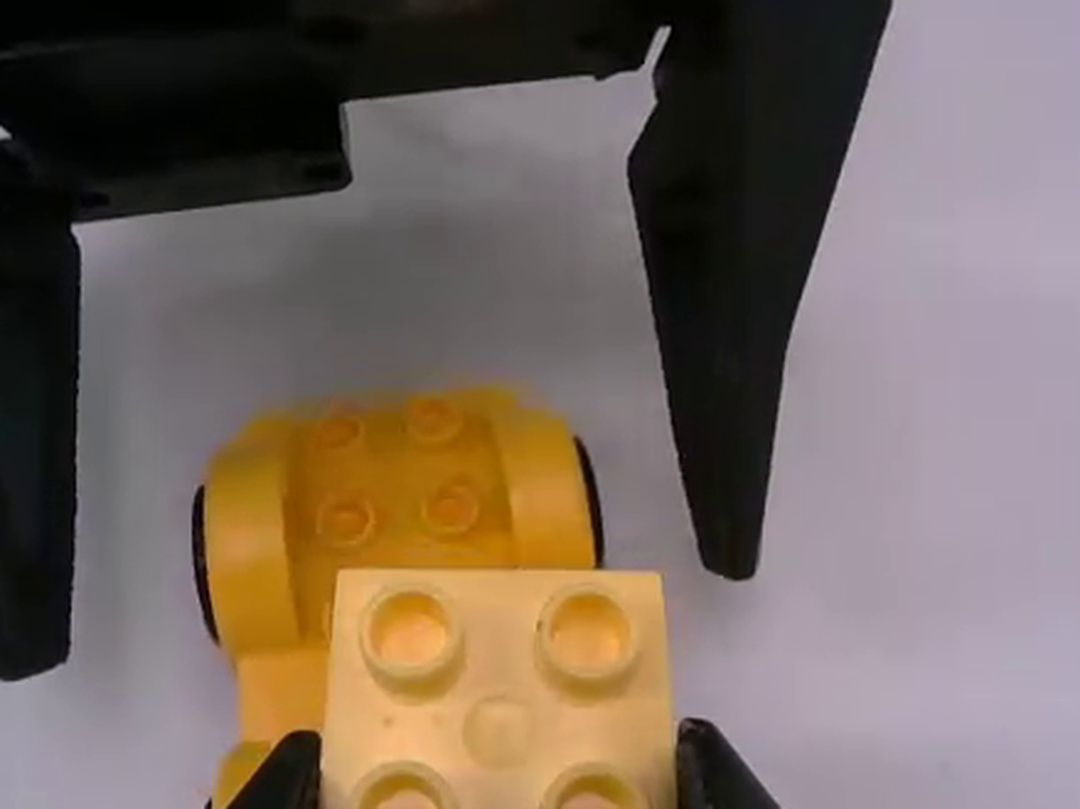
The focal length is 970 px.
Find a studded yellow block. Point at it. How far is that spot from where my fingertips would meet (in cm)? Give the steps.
Where the fingertips would meet: at (497, 783), depth ≈ 9.5 cm
Studded yellow block: at (500, 800), depth ≈ 8.6 cm
Ahead = object depth - fingertip depth = 8.6 - 9.5 = -0.9 cm
Right of the fingertips ≈ 0.0 cm
Down from the fingertips ≈ -0.2 cm
Straight-line distance = sqrt(ahead^2 + right^2 + down^2) = sqrt((-0.9)^2 + 0.0^2 + (-0.2)^2) = 0.9 cm
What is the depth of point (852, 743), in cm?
15.6
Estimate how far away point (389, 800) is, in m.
0.09
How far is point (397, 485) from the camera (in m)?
0.15
